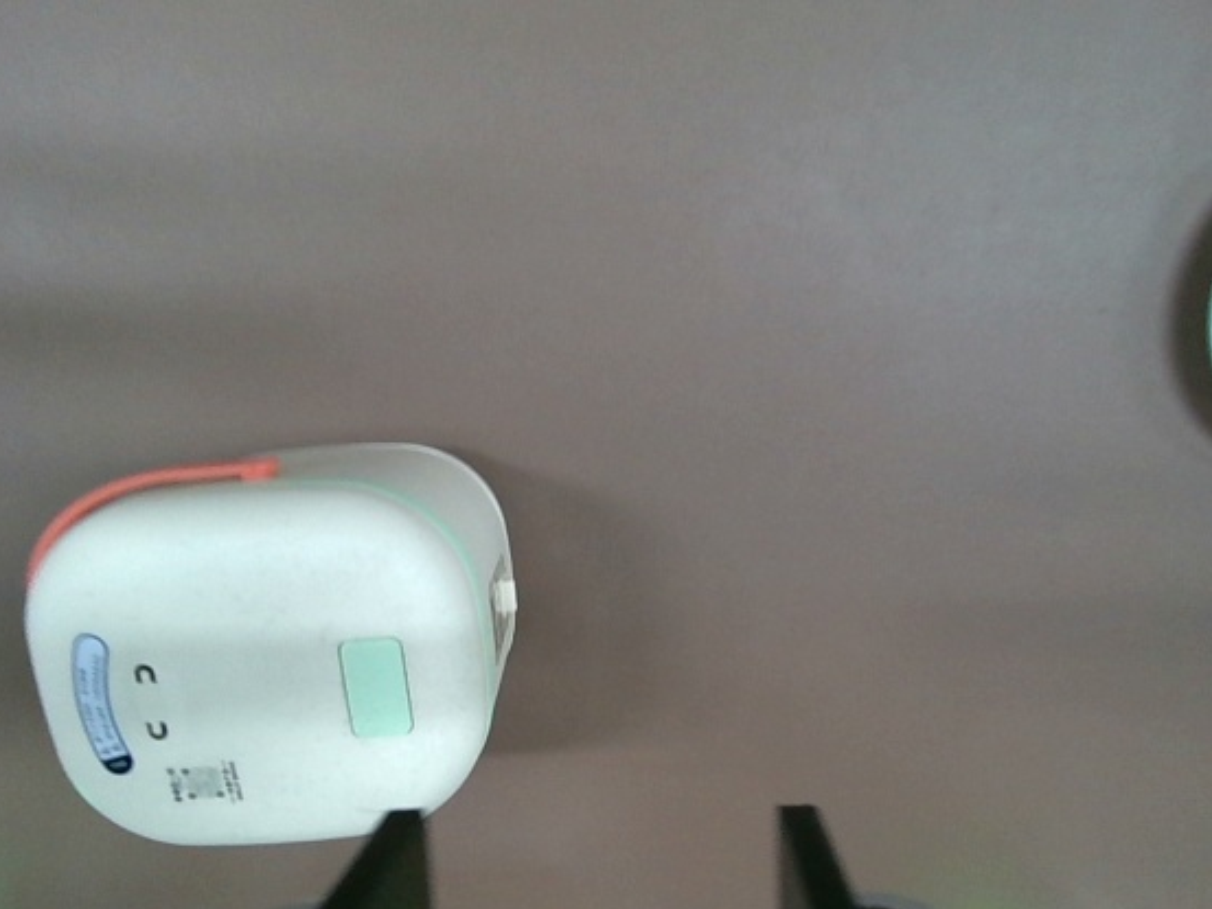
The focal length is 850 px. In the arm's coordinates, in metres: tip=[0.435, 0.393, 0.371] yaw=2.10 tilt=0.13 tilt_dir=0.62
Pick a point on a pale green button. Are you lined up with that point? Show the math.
Pale green button: at (373, 662)
Spot straight below the gripper: (640, 457)
Error right in the picture ≈ -0.108 m
Error up in the picture ≈ -0.050 m
Picture right, in the arm's axes = (cos(yaw), sin(yaw)) = (cos(2.10), sin(2.10)) = (-0.505, 0.863)
Picture up, in the arm's axes = (-sin(yaw), cos(yaw)) = (-0.863, -0.505)
Move = error right · picture right + error up · picture up = -0.108 · (-0.505, 0.863) + (-0.050) · (-0.863, -0.505) = (0.098, -0.068) m
Goal = tip + move = (0.435, 0.393) + (0.098, -0.068) = (0.533, 0.325) m
Length of the move = √(0.098² + (-0.068)²) = 0.119 m
Lined up (within 0.02 m)? 0.119 ≥ 0.02, so no
